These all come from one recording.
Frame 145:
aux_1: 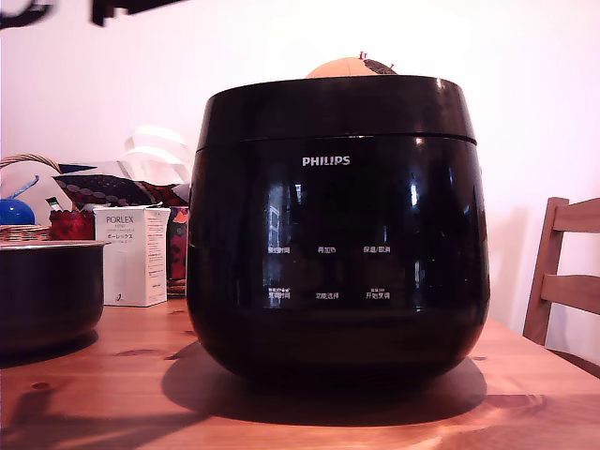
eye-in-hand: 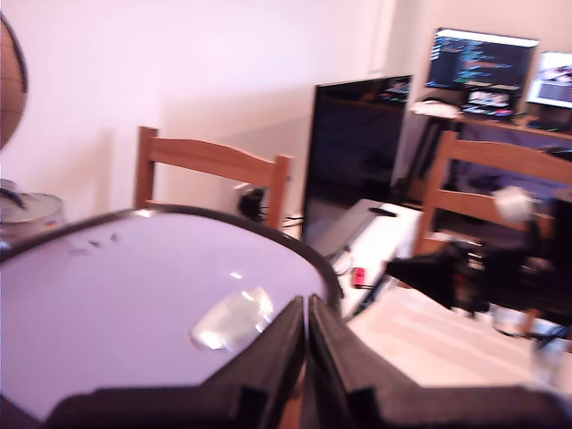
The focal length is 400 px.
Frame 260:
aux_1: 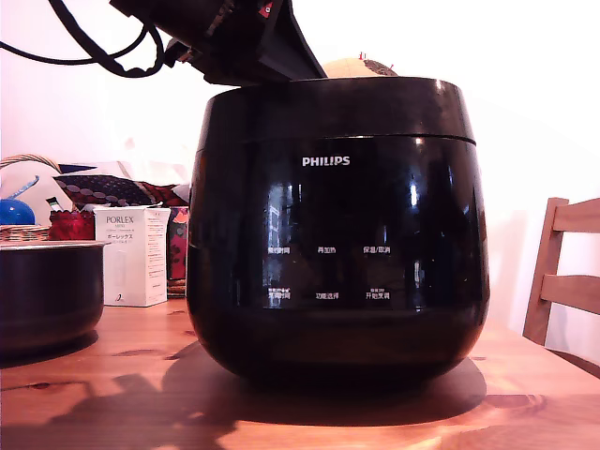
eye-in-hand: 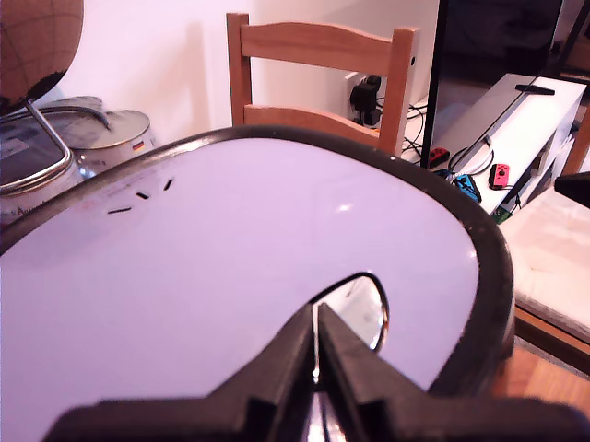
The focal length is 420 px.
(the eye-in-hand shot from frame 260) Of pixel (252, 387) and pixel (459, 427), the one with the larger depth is pixel (252, 387).
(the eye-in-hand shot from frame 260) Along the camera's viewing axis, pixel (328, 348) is 103 mm out.
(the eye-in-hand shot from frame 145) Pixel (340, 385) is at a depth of 81 mm.
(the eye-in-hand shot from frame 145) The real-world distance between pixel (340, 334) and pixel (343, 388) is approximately 22 mm.
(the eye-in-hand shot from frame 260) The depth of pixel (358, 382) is 84 mm.
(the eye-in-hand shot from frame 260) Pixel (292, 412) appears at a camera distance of 89 mm.
